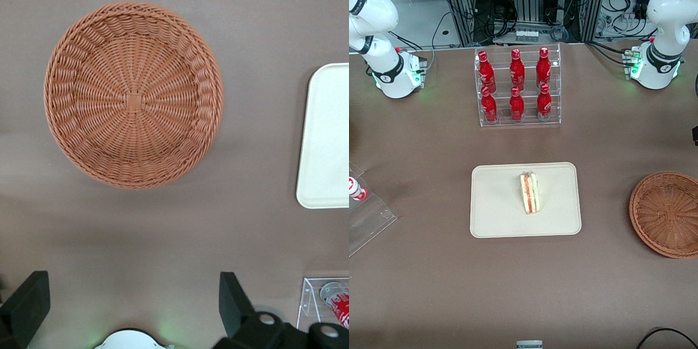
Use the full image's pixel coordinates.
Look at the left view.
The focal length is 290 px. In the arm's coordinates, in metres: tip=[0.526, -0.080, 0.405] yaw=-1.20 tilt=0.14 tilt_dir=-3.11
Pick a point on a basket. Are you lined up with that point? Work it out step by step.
Basket: pixel (133, 112)
Where the gripper would land: (160, 148)
Gap right in the picture ≈ -0.047 m
Gap up in the picture ≈ 0.066 m
Picture right, in the arm's axes = (cos(yaw), sin(yaw)) = (cos(-1.20), sin(-1.20)) = (0.362, -0.932)
Picture up, in the arm's axes = (-sin(yaw), cos(yaw)) = (0.932, 0.362)
Move = gap right × picture right + gap up × picture up = -0.047 × (0.362, -0.932) + 0.066 × (0.932, 0.362) = (0.044, 0.068) m
New position = tip + move = (0.526, -0.080) + (0.044, 0.068) = (0.570, -0.012) m
Length of the move = √(0.044² + 0.068²) = 0.081 m
Lined up (within 0.02 m)? 0.081 ≥ 0.02, so no
